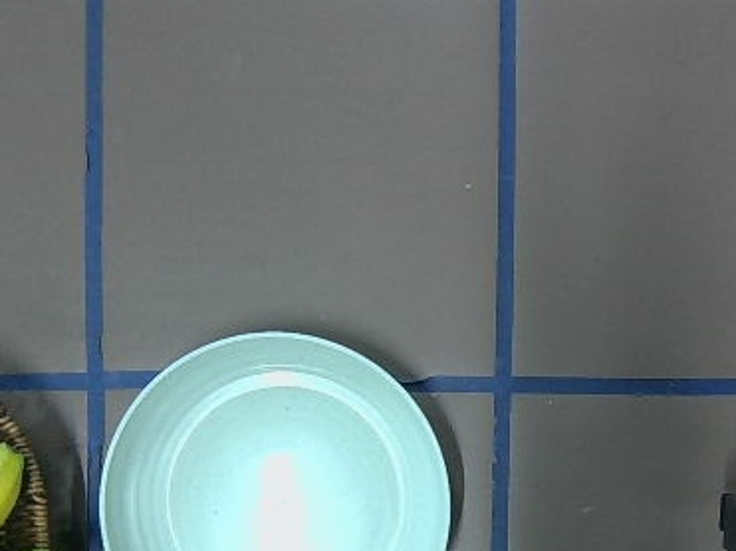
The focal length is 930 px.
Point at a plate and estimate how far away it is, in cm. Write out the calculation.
Location: (274, 478)
Edges: (103, 469), (446, 535)
Size in pixels = sqrt((446 - 103)**2 + (535 - 469)**2) = 349 px
Actual size ~ 19.4 cm
Distance = focal length * actual size / size in pixels = 930 * 19.4 / 349 = 51.7 cm
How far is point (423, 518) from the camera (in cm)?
52.8
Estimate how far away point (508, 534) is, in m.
0.542
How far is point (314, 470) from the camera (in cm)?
53.5
